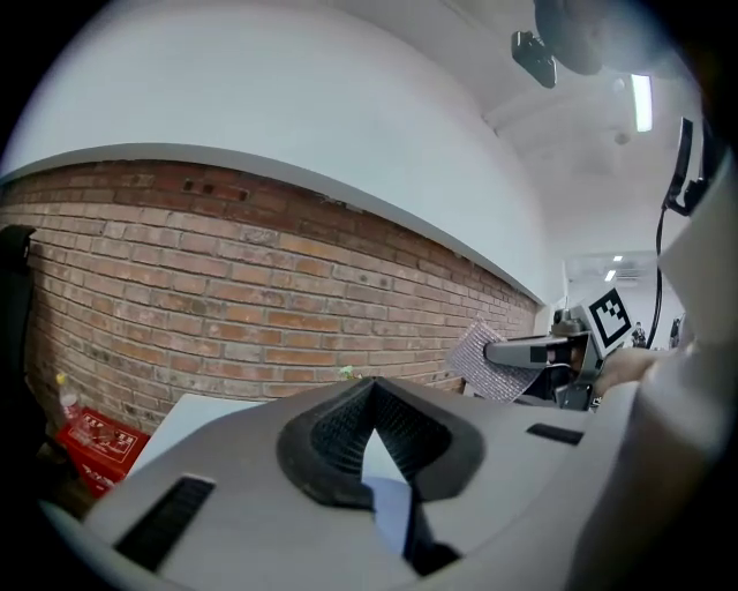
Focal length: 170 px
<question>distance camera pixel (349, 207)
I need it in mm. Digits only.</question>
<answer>575</answer>
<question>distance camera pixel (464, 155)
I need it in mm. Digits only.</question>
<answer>692</answer>
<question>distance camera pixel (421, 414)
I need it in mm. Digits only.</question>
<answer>64</answer>
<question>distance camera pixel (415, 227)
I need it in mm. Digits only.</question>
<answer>621</answer>
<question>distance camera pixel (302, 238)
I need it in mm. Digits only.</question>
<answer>507</answer>
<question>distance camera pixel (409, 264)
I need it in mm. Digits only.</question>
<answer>707</answer>
